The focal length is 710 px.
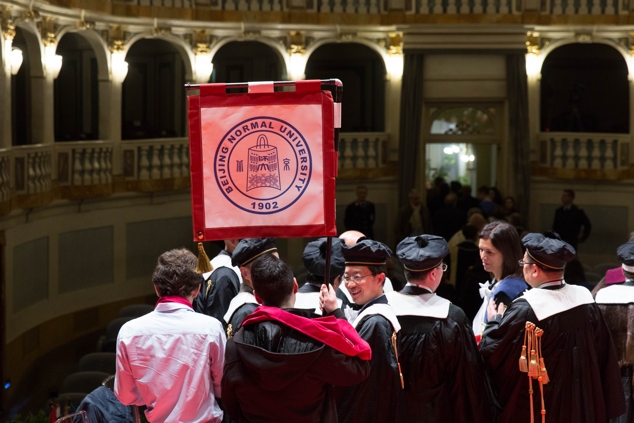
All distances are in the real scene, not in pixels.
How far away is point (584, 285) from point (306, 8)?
7192 millimetres

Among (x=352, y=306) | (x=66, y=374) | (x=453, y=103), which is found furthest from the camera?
(x=453, y=103)

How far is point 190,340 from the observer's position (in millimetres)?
3010

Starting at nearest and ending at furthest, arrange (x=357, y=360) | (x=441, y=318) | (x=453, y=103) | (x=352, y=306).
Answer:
(x=357, y=360) → (x=441, y=318) → (x=352, y=306) → (x=453, y=103)

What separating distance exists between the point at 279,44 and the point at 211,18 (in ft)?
4.11

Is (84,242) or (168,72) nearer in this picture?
(84,242)

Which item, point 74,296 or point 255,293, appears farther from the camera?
point 74,296

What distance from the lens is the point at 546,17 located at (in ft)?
41.0

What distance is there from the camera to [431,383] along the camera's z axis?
3494mm

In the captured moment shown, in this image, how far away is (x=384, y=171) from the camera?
12.8 metres

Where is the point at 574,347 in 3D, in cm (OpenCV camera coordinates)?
(132, 70, 362)

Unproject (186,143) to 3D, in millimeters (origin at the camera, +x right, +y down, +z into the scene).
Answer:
(-2084, -1083, 11266)

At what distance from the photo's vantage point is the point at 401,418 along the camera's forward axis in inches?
134

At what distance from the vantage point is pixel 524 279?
13.3ft

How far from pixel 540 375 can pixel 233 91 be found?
1279 cm

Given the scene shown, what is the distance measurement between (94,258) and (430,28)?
686 cm

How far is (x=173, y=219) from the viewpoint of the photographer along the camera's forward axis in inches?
453

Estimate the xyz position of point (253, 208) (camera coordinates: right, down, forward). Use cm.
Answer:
(-29, -1, 325)

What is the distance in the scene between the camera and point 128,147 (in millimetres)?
10812

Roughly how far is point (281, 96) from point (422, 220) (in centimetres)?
811

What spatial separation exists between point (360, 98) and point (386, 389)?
39.8 ft

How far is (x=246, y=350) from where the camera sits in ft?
9.21

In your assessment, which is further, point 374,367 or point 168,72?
point 168,72
